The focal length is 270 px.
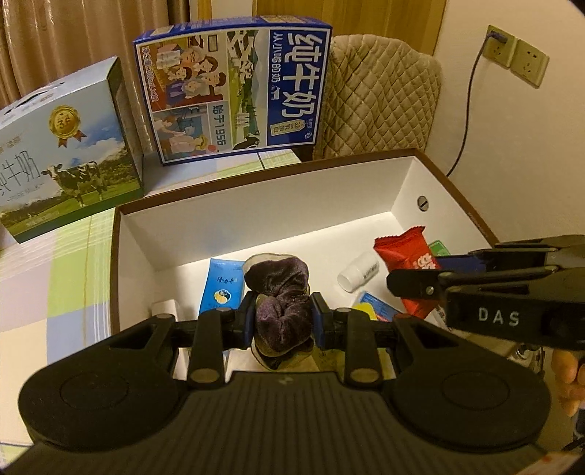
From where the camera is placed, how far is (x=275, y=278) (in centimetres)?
14.7

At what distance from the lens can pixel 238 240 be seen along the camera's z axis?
1.031 ft

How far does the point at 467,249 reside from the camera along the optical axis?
0.256 metres

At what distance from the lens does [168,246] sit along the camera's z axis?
0.917 ft

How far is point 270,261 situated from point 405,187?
0.869ft

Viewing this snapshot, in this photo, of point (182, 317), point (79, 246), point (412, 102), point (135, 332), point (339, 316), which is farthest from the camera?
point (412, 102)

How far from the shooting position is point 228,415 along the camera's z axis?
4.7 centimetres

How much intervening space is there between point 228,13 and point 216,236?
0.509 meters

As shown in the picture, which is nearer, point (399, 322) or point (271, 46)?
point (399, 322)

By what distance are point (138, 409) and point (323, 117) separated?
53.0cm

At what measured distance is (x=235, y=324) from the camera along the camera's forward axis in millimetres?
103

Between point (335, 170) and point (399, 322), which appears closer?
point (399, 322)

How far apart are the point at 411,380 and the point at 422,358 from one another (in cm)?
1.0

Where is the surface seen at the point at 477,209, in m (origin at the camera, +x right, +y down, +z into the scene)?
(0.532, -0.066, 0.627)

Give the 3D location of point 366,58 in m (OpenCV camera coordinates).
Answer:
(0.159, -0.350, 0.448)

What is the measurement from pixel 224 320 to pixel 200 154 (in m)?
0.387

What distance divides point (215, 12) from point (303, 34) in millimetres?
410

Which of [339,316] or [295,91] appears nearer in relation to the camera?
[339,316]

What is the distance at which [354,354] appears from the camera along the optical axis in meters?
0.071

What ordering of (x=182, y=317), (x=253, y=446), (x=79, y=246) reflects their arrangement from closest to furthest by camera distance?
(x=253, y=446) → (x=182, y=317) → (x=79, y=246)

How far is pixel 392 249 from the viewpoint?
0.581 feet

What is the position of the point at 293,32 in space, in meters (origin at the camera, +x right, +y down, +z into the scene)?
(0.009, -0.279, 0.305)

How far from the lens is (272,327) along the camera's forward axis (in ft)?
0.409
